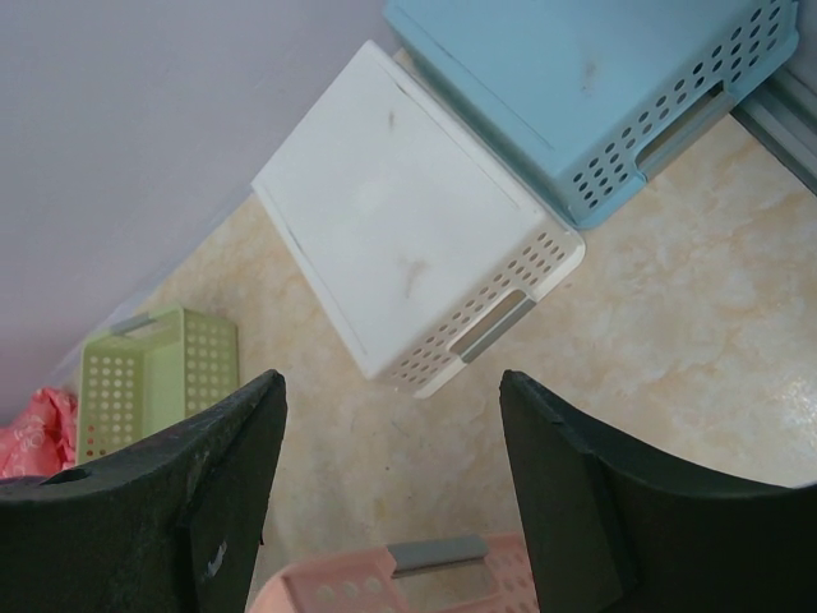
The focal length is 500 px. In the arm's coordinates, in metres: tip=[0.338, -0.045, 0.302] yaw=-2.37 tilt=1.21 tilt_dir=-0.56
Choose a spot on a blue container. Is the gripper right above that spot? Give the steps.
Blue container: pixel (589, 92)
Going straight down, the gripper lands at: (597, 421)
Offset right in the image ≈ 0.034 m
Offset up in the image ≈ 0.220 m
Image right, in the arm's axes = (cos(yaw), sin(yaw)) = (cos(-2.37), sin(-2.37)) = (-0.717, -0.697)
Image up, in the arm's axes = (-sin(yaw), cos(yaw)) = (0.697, -0.717)
Move = offset right × image right + offset up × image up = 0.034 × (-0.717, -0.697) + 0.220 × (0.697, -0.717) = (0.129, -0.181) m
Goal = tip + move = (0.338, -0.045) + (0.129, -0.181) = (0.467, -0.226) m
Distance to move = √(0.129² + (-0.181)²) = 0.222 m
Lined up (within 0.02 m)? 0.222 ≥ 0.02, so no
